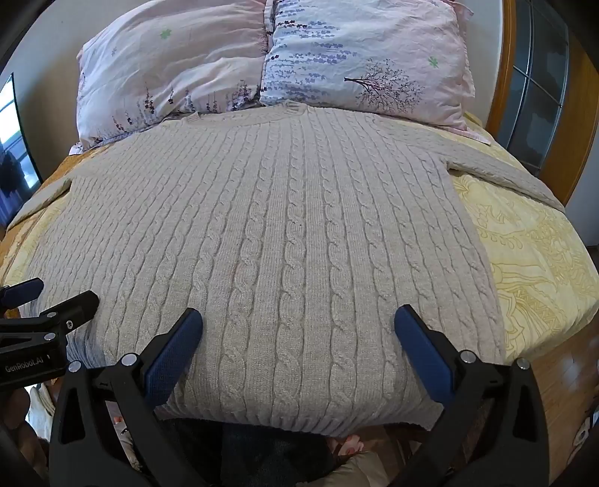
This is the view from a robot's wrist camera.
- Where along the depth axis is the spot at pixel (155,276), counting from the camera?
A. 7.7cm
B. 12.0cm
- B
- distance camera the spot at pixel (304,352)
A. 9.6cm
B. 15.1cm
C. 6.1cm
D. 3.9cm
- A
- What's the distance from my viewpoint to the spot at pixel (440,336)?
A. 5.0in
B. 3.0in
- B
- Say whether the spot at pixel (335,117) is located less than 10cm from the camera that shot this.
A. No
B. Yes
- A
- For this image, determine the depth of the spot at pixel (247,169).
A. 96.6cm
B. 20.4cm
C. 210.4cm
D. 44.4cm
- B
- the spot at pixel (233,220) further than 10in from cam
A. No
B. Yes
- A
